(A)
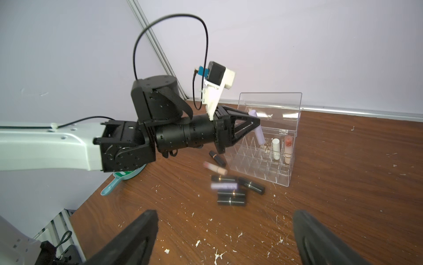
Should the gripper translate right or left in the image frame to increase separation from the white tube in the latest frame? left
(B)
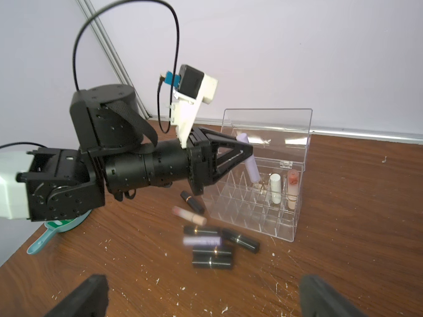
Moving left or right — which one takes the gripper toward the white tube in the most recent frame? right
